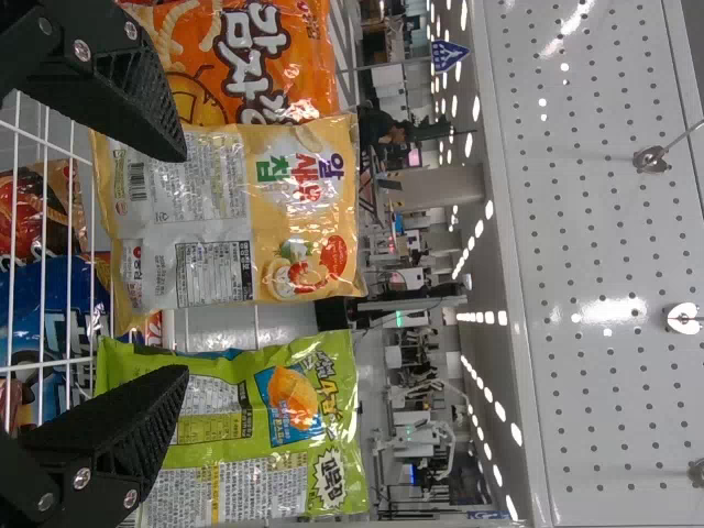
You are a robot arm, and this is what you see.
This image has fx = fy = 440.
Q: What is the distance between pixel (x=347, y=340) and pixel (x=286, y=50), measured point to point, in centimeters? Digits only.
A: 28.4
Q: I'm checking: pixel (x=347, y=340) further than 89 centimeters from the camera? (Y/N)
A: N
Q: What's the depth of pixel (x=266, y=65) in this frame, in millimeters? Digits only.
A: 399
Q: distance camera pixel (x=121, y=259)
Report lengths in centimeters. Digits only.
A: 36.9
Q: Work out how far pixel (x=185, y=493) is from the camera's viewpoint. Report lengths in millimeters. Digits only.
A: 330
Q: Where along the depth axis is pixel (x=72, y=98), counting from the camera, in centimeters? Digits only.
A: 11.5
